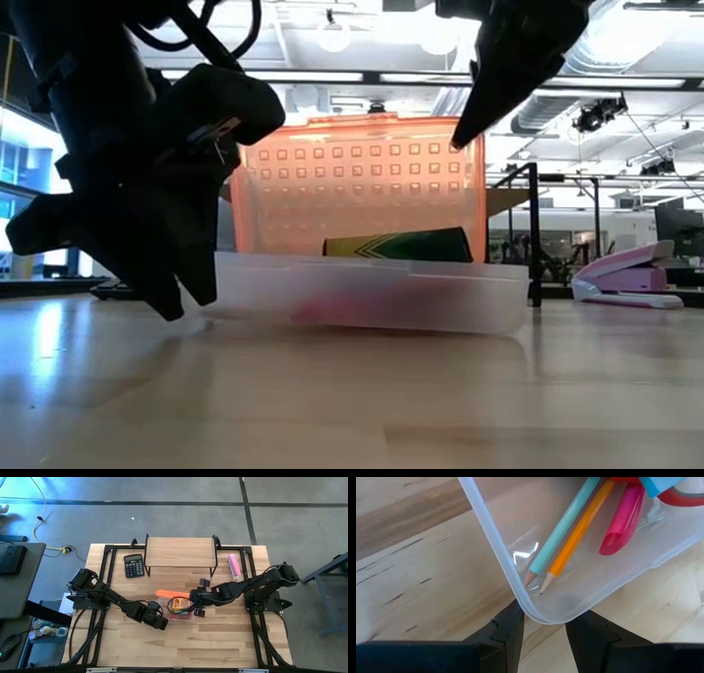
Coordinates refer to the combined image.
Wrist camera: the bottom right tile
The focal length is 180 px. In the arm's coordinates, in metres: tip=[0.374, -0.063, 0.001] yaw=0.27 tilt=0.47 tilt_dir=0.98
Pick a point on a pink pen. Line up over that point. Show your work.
Pink pen: at (622, 521)
Where the gripper would land: (539, 603)
Error right in the picture ≈ 0.045 m
Error up in the picture ≈ 0.054 m
Picture right, in the arm's axes = (cos(yaw), sin(yaw)) = (cos(0.27), sin(0.27)) = (0.964, 0.267)
Picture up, in the arm's axes = (-sin(yaw), cos(yaw)) = (-0.267, 0.964)
Move = error right * picture right + error up * picture up = 0.045 * (0.964, 0.267) + 0.054 * (-0.267, 0.964) = (0.029, 0.064) m
Target = tip + move = (0.374, -0.063) + (0.029, 0.064) = (0.403, 0.001) m
Distance to move = sqrt(0.029^2 + 0.064^2) = 0.070 m
Already lined up (within 0.02 m)? 0.070 >= 0.02, so no
